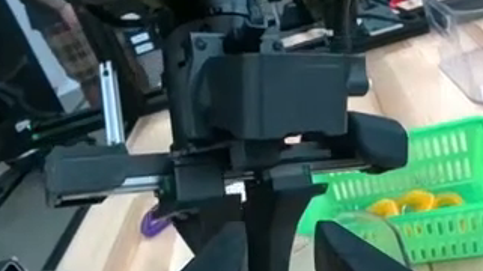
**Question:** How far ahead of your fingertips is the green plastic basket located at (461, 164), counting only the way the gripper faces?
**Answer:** About 29.0 cm.

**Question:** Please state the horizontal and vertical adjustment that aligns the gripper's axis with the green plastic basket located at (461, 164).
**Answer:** Right 17.2 cm, down 9.0 cm.

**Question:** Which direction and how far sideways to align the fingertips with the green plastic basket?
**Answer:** Right 17.2 cm.

